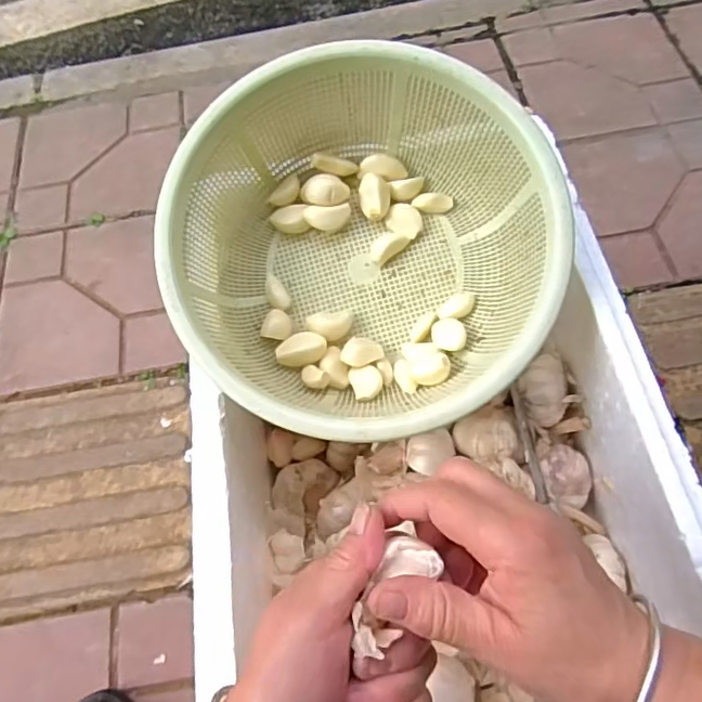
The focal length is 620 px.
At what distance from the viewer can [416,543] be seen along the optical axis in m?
0.270

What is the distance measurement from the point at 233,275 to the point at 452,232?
0.169 meters

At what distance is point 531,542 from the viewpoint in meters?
0.244

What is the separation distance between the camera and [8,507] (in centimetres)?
80.1

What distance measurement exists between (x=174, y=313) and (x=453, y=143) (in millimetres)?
236

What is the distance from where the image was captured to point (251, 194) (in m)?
0.467

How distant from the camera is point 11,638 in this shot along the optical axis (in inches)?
28.57

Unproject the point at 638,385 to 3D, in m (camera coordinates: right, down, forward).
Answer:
(0.173, 0.021, 0.372)

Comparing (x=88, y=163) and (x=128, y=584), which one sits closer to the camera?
(x=128, y=584)

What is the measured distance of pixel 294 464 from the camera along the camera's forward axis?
48.8cm

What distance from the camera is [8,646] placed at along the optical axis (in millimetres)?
722

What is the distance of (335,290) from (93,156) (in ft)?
2.677

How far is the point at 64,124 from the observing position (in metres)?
1.135

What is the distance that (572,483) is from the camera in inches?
17.65

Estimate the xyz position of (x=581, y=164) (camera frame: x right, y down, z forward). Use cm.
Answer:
(37.4, -30.3, 100.5)

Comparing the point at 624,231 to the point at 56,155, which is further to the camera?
the point at 56,155

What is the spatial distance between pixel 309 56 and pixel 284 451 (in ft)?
0.949

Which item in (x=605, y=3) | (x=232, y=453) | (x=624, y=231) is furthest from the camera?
(x=605, y=3)

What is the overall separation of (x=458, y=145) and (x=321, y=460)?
262 millimetres

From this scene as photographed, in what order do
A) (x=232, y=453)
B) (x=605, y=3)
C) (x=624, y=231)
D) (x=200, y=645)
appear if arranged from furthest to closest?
(x=605, y=3) → (x=624, y=231) → (x=232, y=453) → (x=200, y=645)

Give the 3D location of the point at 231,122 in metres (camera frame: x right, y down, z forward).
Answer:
(-0.079, -0.151, 0.409)

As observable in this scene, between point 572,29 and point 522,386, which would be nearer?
point 522,386

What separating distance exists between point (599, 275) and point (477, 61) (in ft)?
2.841
